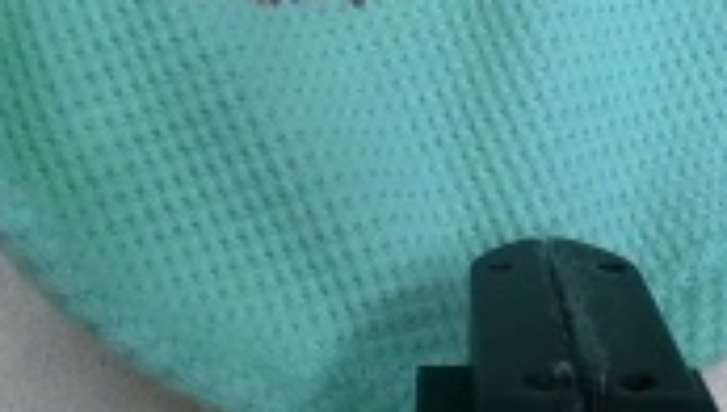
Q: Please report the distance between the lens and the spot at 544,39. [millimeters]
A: 121 millimeters.
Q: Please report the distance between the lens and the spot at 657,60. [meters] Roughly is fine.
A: 0.12 meters.
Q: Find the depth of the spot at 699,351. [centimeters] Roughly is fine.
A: 9 centimeters.
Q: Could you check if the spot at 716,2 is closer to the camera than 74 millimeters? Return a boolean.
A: False
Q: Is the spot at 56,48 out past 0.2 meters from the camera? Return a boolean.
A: False
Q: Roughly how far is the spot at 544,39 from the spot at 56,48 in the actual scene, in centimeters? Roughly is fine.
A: 6 centimeters.
